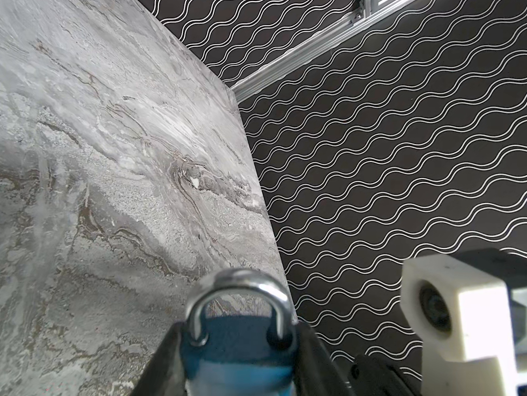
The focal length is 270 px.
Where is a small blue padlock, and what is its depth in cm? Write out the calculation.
Pixel: (238, 350)
Endpoints: (183, 333), (296, 348)
Apparent span = √((296 − 183)² + (348 − 333)²) = 114 px
Physical span ≈ 3.5 cm
Depth = focal length × physical span / apparent span = 270 × 3.5 / 114 = 8.3 cm
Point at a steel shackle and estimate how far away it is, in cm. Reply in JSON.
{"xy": [230, 281], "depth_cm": 7.4}
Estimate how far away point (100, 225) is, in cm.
25.1
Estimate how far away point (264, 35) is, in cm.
66.1
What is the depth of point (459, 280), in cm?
10.1
